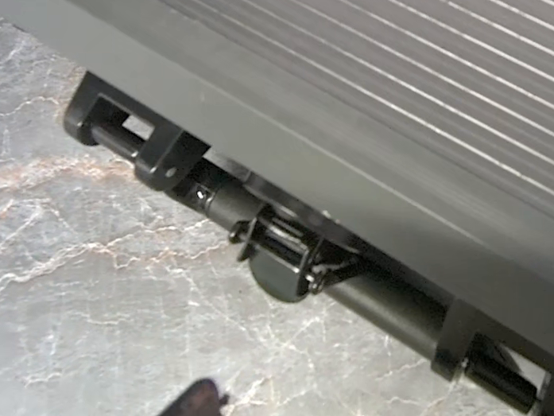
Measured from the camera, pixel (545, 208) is 9.1 centimeters away.
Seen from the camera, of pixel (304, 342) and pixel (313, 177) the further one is pixel (304, 342).
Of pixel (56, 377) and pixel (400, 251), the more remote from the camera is pixel (56, 377).
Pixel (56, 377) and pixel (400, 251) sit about 17.3 centimeters from each other.
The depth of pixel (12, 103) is 26.9 centimeters.
